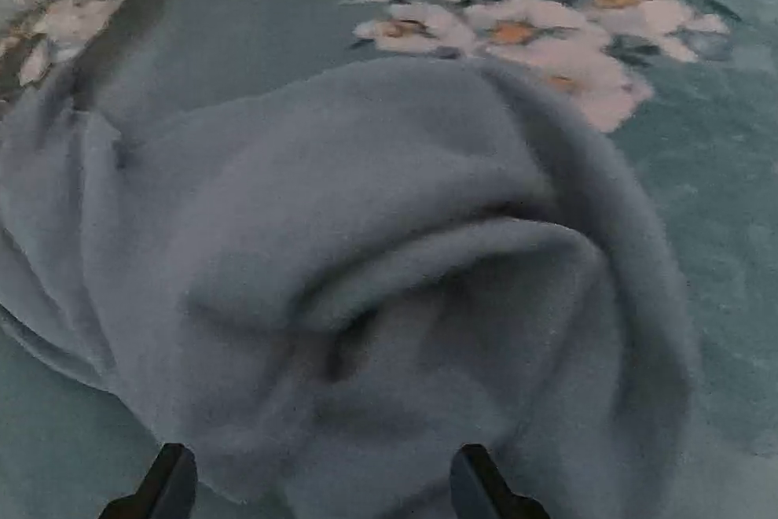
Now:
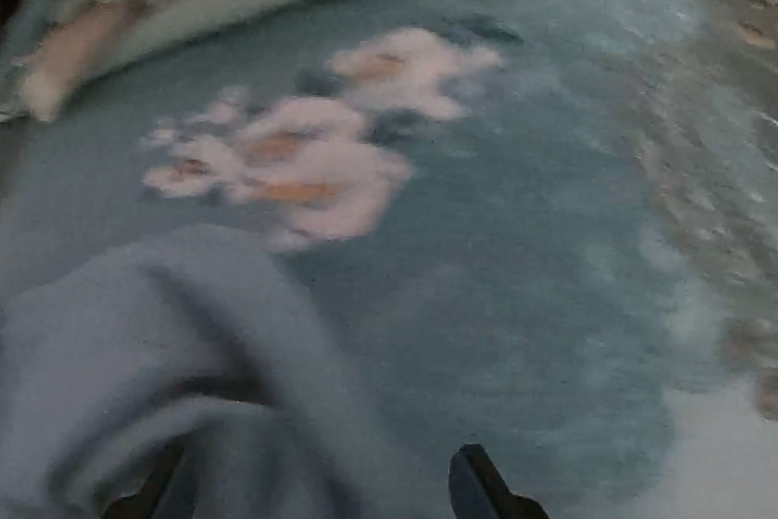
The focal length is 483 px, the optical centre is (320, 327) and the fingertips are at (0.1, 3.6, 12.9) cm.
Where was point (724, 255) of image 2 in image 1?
out of view
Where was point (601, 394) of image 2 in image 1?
out of view
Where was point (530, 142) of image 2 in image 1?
[749, 107]
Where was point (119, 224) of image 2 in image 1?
[318, 65]
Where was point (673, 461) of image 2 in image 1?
out of view
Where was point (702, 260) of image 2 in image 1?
out of view
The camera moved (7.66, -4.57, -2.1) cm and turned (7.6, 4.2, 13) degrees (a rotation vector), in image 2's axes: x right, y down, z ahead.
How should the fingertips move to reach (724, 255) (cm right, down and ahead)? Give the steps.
Same point in image 1: out of view, so can't triangulate
Depth by eye: about 14.8 cm
Right of the camera: about 17.0 cm
Down from the camera: about -3.0 cm
From the fingertips = (right, down, depth) - fingertips = (17.0, -3.0, 14.8) - (0.1, 3.6, 12.9) = (16.9, -6.6, 1.9) cm
Would closing now pinch that exact spot? no
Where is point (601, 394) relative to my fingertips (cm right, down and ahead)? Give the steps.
Same point in image 1: out of view, so can't triangulate
Depth by eye: about 15.7 cm
Right of the camera: about 10.5 cm
Down from the camera: about 2.5 cm
From the fingertips = (right, down, depth) - fingertips = (10.5, 2.5, 15.7) - (0.1, 3.6, 12.9) = (10.4, -1.1, 2.8) cm
Would closing now pinch that exact spot? no
